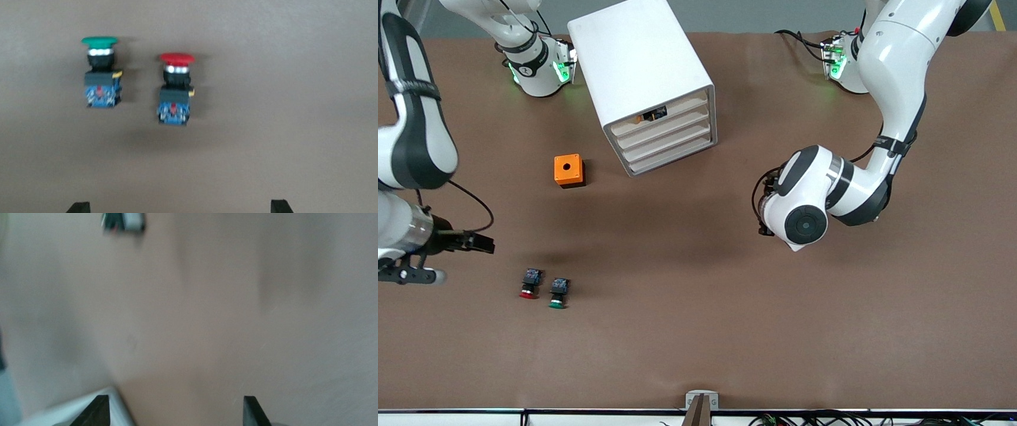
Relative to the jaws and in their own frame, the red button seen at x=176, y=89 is 1.5 cm to the left, 4.4 cm up and 18.4 cm forward.
